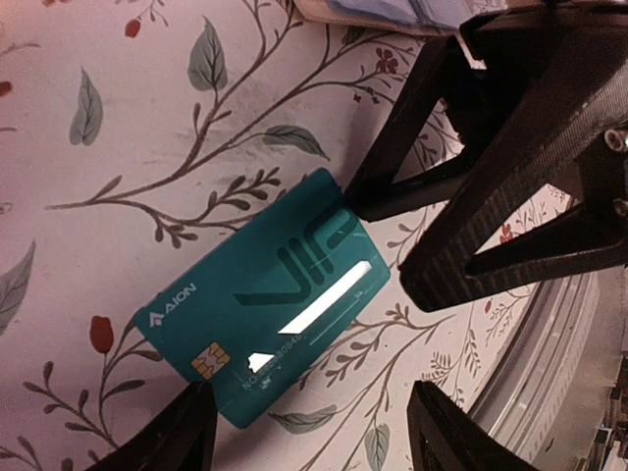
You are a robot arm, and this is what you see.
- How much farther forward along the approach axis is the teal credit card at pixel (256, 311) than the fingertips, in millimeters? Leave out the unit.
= 23
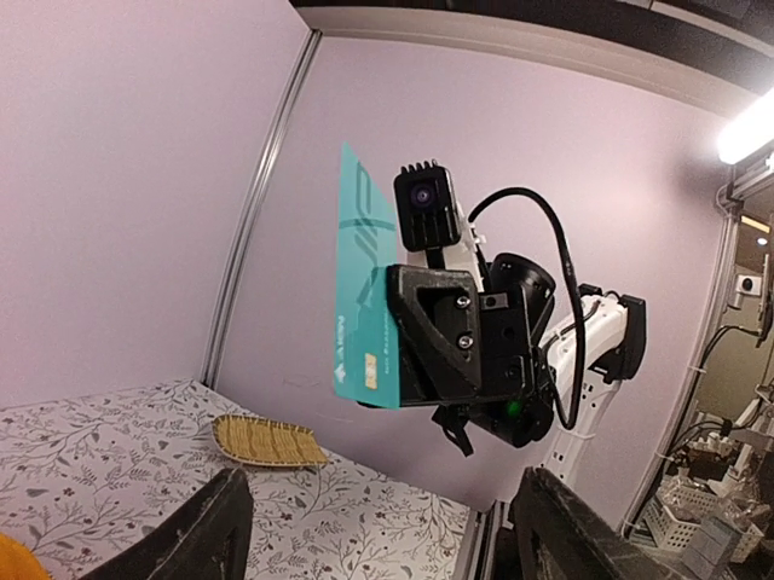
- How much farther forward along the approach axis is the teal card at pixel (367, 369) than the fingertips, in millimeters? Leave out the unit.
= 40
